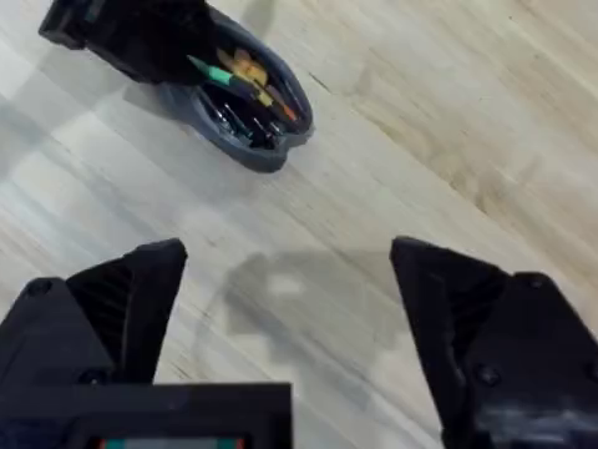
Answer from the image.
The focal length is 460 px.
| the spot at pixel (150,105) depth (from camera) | 49 cm. |
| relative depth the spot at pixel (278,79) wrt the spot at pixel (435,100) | -7 cm. |
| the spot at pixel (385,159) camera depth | 50 cm. |
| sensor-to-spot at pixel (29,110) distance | 48 cm. |
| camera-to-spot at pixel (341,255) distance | 49 cm. |
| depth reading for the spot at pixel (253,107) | 45 cm. |
